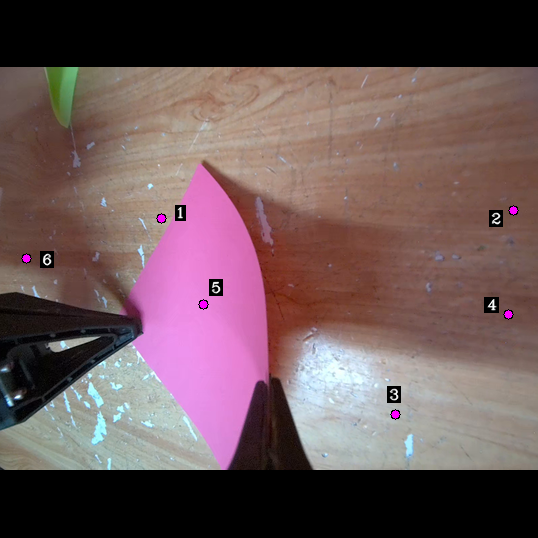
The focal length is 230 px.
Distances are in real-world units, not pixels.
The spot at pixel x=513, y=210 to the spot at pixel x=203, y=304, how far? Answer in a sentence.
distance from the spot at pixel x=513, y=210 to the spot at pixel x=203, y=304 is roughly 0.168 meters

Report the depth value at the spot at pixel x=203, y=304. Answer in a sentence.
In camera coordinates, the spot at pixel x=203, y=304 has a depth of 0.156 meters.

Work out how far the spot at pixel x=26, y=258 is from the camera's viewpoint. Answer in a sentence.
In this image, the depth of the spot at pixel x=26, y=258 is roughly 0.229 meters.

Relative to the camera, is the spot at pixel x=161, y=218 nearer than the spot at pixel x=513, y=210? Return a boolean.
False

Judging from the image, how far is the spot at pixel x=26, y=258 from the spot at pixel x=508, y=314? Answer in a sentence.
As the crow flies, the spot at pixel x=26, y=258 to the spot at pixel x=508, y=314 is 0.377 meters.

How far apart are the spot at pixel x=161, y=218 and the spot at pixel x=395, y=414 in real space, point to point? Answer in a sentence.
Measured in 3D, the distance from the spot at pixel x=161, y=218 to the spot at pixel x=395, y=414 is 0.186 meters.

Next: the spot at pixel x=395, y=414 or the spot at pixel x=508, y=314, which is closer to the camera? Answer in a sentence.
Of the spot at pixel x=395, y=414 and the spot at pixel x=508, y=314, the one in front from the camera's view is the spot at pixel x=508, y=314.

